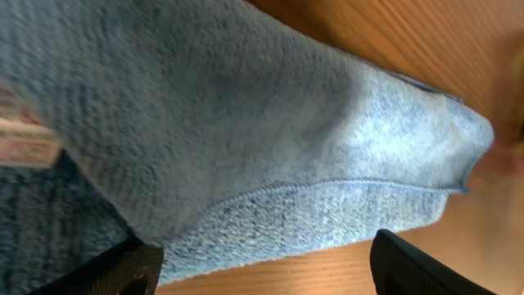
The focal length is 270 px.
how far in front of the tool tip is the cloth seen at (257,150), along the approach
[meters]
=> About 0.024 meters along the axis.
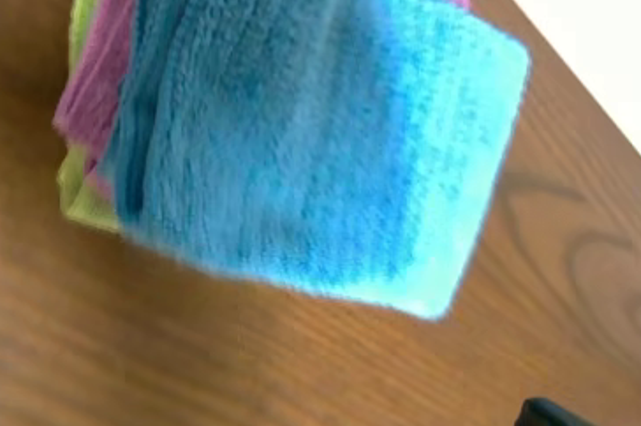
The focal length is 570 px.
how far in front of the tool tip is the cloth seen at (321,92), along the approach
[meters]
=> About 0.109 meters along the axis.
